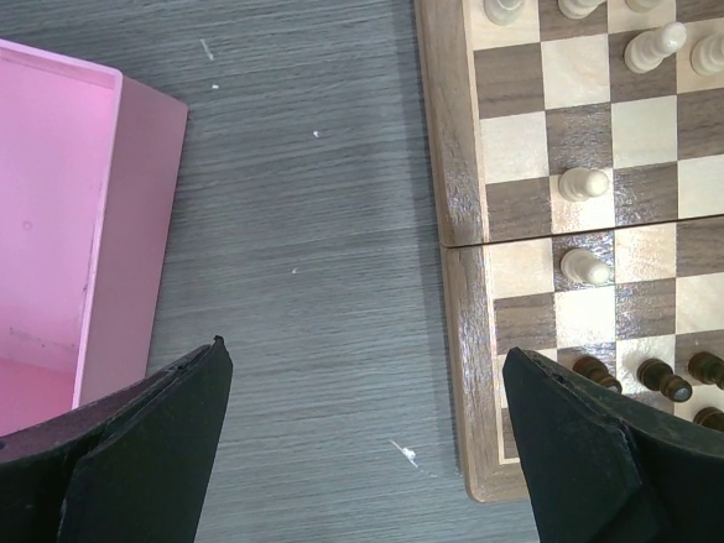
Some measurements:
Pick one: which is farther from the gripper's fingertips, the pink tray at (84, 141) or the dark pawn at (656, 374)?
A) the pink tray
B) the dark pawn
A)
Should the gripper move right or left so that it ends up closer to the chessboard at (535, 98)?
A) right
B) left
A)
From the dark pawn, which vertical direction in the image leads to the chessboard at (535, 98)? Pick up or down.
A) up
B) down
A)
